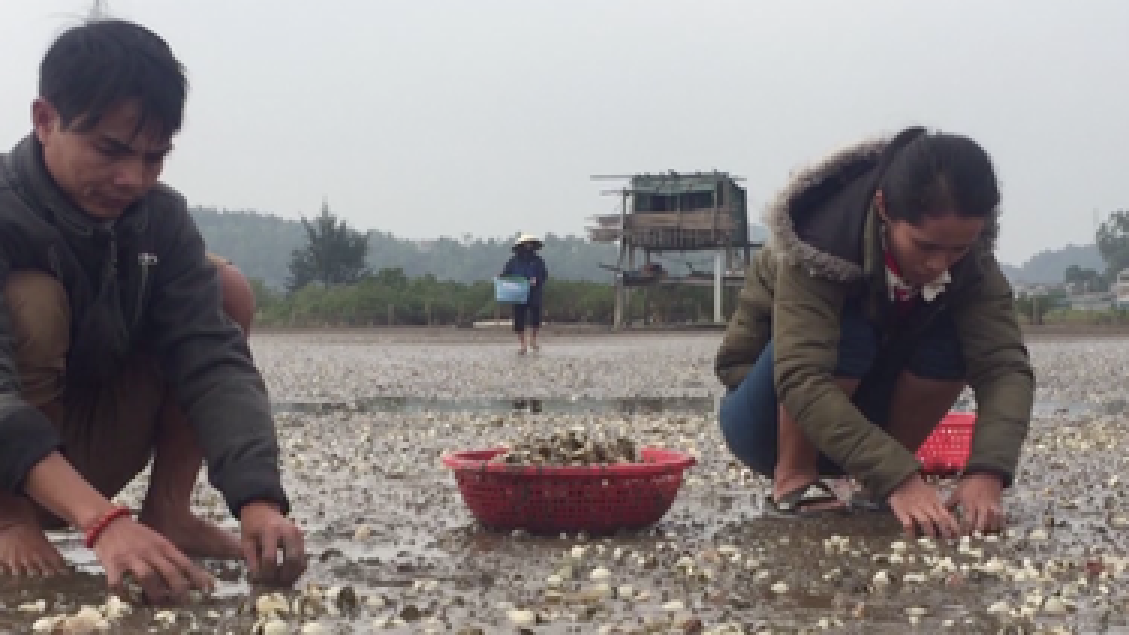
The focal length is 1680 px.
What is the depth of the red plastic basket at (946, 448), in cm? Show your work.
Opposite edges: (950, 411), (950, 477)
True size ≈ 29.5 cm
Size in the image = 477 - 411 = 66 px
Distance = focal length * true size / size in the image = 1680 * 29.5 / 66 = 750.9 cm
